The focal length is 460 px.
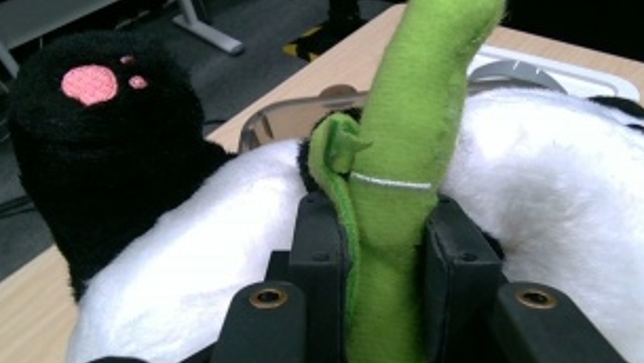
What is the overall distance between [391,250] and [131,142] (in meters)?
0.064

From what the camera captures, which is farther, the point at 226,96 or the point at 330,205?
the point at 226,96

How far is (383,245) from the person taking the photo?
3.53 inches

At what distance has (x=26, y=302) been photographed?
432 millimetres

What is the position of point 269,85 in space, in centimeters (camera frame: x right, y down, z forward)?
(-20.3, -37.0, 180.4)

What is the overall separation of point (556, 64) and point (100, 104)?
1.890ft

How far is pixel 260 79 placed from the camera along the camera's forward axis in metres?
1.843

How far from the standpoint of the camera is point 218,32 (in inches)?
82.24

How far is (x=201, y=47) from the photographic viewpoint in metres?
2.088

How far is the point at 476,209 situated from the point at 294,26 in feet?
7.022

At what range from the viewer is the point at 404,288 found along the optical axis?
0.090m

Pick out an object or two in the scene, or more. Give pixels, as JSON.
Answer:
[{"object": "pink sole", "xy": [91, 83]}]

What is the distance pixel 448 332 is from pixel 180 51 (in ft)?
7.195

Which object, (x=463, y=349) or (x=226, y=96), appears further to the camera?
(x=226, y=96)

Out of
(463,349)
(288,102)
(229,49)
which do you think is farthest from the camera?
(229,49)

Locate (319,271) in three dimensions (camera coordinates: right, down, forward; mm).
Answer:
(0, 14, 73)

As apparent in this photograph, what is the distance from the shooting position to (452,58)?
8.9 cm

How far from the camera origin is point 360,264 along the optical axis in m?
0.092
